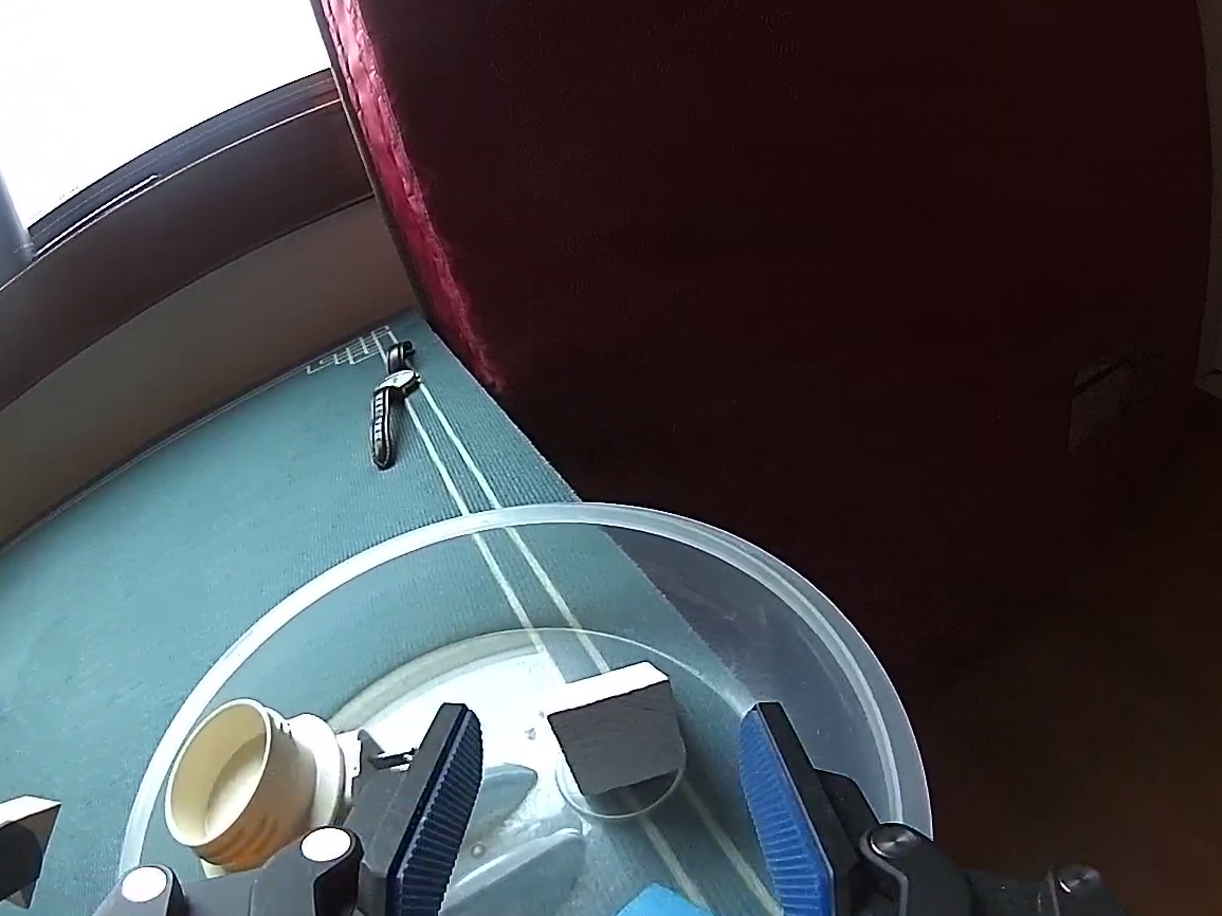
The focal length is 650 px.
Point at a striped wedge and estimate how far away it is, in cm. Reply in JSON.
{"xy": [620, 736], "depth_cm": 15.5}
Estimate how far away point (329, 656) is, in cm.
21.5
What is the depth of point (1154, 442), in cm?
106.2
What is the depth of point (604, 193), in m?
0.384
